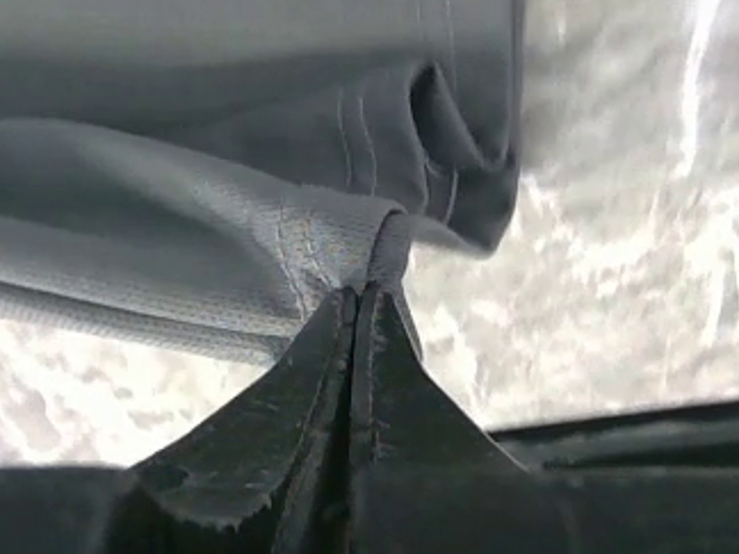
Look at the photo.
Depth of the surface at (x=477, y=302) from the viewer (centimeters)? Answer: about 23.8 cm
Depth of the surface at (x=489, y=416) from the viewer (centimeters)? Answer: about 27.3 cm
Depth of the surface at (x=489, y=190) from the viewer (centimeters)? Answer: about 20.2 cm
Depth of the surface at (x=176, y=188) from the viewer (centimeters)? Answer: about 19.5 cm
Depth of the surface at (x=475, y=270) from the viewer (centimeters)? Answer: about 22.9 cm
Depth of the surface at (x=1, y=254) from the viewer (centimeters)? Answer: about 22.1 cm
